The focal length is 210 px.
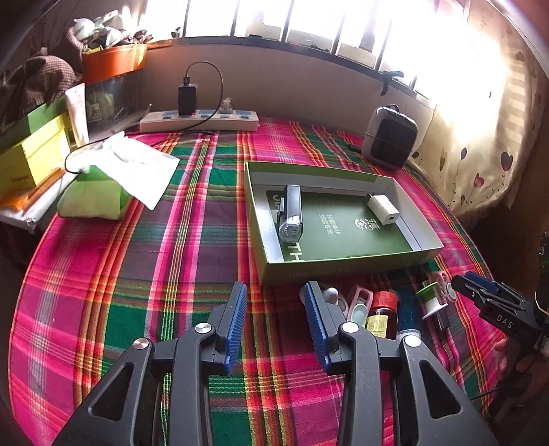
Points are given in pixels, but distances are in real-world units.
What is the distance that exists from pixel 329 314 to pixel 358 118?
2.051 feet

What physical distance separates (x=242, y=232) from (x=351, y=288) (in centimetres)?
12.1

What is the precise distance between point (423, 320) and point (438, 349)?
0.136 ft

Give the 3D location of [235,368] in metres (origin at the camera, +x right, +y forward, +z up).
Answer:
(-0.027, 0.126, -0.096)

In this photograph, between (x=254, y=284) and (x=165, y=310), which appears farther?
(x=254, y=284)

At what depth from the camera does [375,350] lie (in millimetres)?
62

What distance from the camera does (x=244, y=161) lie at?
0.994ft

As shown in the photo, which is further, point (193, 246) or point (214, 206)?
point (214, 206)

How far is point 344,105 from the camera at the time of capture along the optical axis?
1.659 ft

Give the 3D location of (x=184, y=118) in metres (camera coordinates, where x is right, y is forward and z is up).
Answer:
(-0.180, 0.354, 0.230)

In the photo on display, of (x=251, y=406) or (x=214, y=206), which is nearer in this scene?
(x=251, y=406)

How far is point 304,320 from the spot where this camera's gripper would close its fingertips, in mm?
54

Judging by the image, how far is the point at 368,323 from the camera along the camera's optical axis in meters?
0.146

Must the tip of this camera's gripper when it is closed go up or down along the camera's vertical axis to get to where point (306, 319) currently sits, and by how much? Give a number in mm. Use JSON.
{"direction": "down", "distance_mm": 36}

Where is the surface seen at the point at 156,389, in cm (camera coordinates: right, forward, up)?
(-4.3, 5.3, -5.7)

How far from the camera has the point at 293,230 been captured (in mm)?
199

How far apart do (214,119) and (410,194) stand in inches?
16.87

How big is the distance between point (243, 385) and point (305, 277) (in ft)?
0.330

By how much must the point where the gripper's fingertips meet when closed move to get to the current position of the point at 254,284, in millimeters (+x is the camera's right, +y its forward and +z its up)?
(-16, 45, -9)

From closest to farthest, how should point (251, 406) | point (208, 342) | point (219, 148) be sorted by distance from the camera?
point (208, 342) < point (251, 406) < point (219, 148)

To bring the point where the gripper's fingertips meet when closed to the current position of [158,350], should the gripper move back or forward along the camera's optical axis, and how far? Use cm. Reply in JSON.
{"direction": "back", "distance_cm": 6.5}

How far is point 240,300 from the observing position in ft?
0.330

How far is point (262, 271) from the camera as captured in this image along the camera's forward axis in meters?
0.159

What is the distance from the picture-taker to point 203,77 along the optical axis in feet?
1.430

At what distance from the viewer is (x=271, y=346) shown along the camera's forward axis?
0.467ft

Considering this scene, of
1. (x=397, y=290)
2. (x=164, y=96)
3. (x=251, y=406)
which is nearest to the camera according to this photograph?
(x=251, y=406)

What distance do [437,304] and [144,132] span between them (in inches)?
21.81
